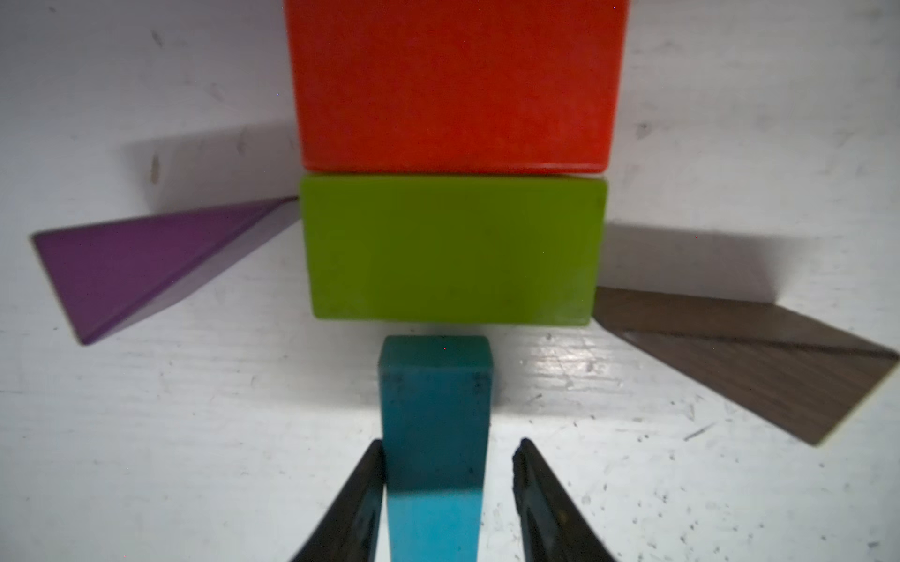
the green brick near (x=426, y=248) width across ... 28 mm.
